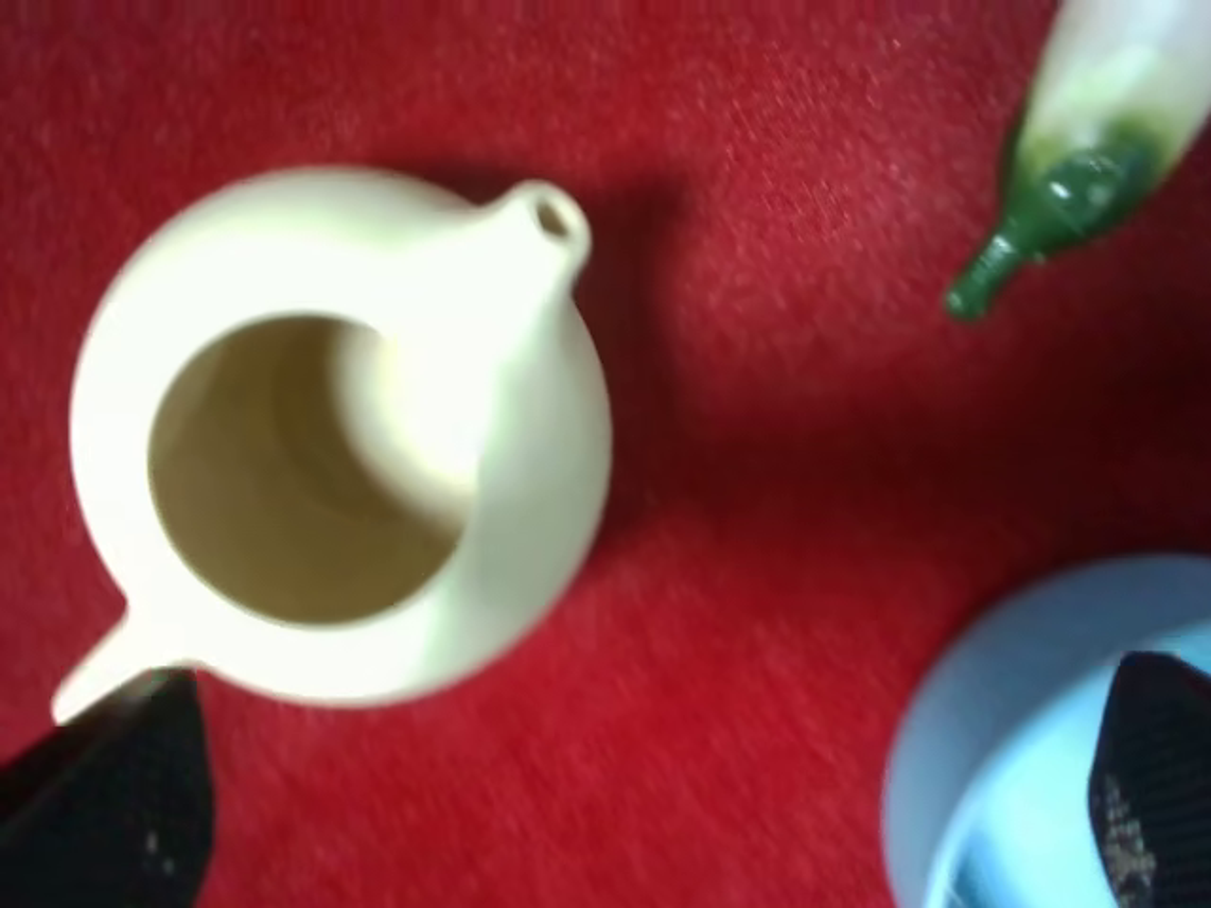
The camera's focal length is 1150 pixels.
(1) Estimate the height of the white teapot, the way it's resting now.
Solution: approximately 5.9 cm
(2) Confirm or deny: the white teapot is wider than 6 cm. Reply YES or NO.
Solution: YES
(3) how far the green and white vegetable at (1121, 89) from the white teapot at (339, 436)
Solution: approximately 15.6 cm
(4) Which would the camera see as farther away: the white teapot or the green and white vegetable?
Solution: the white teapot
